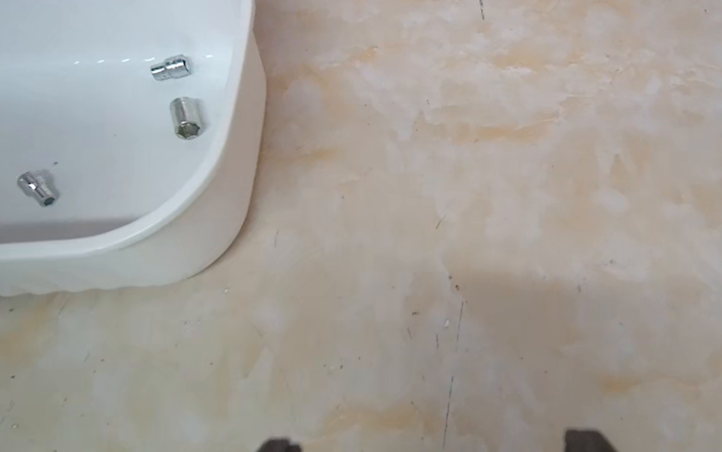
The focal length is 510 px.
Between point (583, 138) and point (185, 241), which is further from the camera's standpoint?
point (583, 138)

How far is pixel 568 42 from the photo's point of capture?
302 mm

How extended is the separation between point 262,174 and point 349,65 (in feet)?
0.281

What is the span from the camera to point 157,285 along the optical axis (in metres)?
0.267

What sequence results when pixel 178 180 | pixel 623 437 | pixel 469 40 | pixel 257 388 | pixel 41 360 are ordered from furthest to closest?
pixel 469 40 > pixel 178 180 > pixel 41 360 > pixel 257 388 > pixel 623 437

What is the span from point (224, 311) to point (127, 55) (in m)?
0.175

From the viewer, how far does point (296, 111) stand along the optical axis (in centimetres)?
30.3

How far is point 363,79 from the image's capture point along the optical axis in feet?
1.009

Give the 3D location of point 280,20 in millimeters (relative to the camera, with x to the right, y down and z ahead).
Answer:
(-51, -128, 339)

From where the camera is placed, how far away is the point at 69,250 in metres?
0.208

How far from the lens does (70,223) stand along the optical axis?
28.8 cm

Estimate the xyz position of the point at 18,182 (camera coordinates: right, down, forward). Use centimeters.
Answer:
(-18.2, -2.3, 30.0)

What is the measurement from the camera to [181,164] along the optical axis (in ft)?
0.961

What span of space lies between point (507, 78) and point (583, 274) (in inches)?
4.79

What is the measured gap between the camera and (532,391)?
0.718 ft

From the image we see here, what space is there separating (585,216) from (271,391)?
0.170 meters

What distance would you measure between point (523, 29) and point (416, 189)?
13.2 cm

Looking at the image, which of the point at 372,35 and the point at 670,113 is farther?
the point at 372,35

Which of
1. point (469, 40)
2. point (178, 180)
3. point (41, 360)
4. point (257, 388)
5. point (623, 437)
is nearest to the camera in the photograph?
point (623, 437)

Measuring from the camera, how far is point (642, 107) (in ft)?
0.898

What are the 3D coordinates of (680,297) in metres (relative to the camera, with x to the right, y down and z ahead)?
(0.152, 0.032, 0.226)

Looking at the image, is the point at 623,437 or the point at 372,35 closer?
the point at 623,437

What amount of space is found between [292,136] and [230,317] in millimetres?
99
